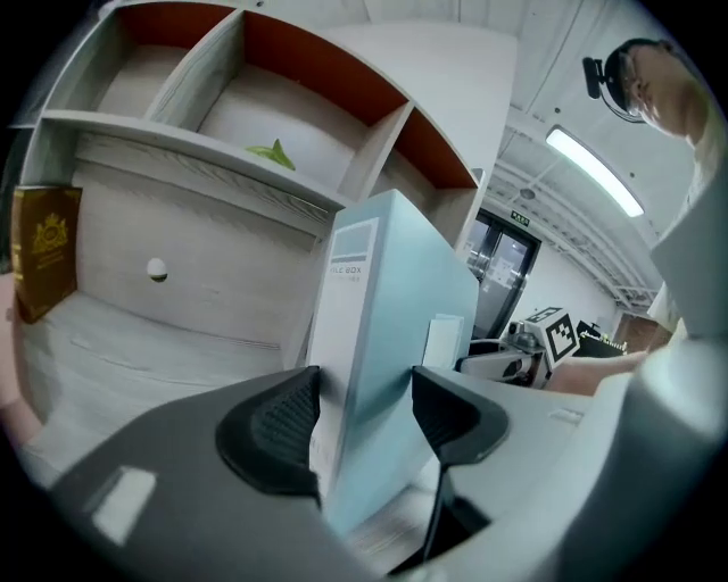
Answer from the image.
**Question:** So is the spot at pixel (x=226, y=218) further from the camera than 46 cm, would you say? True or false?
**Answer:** false

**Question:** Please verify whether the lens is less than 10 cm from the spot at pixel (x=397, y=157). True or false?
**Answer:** false

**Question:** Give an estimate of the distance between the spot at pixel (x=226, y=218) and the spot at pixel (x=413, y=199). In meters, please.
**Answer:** It's about 0.413 m.

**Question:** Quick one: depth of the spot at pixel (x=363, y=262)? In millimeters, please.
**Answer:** Depth: 79 mm.

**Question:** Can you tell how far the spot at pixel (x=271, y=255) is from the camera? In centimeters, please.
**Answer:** Somewhere near 30.4 cm.

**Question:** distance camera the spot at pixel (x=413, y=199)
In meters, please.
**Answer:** Roughly 0.405 m.

